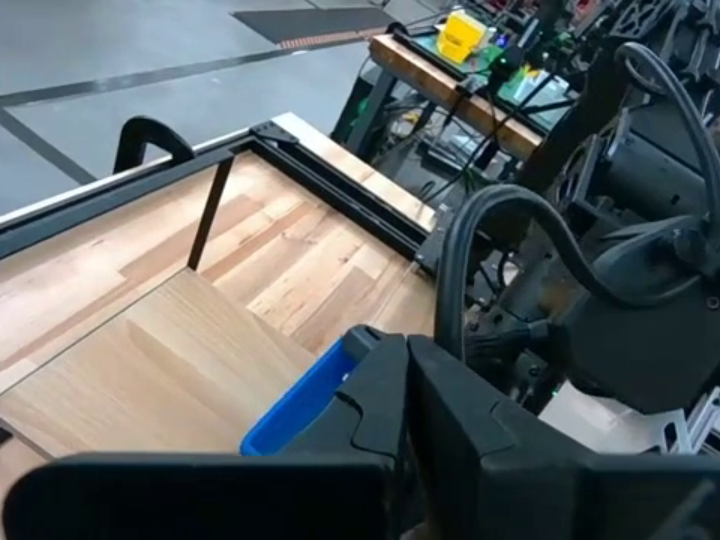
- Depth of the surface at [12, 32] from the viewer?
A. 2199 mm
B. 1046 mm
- A
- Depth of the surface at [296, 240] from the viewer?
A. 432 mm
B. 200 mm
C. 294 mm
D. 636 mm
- D
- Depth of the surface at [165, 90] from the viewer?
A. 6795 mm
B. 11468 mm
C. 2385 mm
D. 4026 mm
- C
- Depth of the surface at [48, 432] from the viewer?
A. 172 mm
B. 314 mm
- B
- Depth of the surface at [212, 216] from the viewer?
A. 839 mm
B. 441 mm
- B
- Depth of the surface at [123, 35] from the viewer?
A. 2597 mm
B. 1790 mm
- A
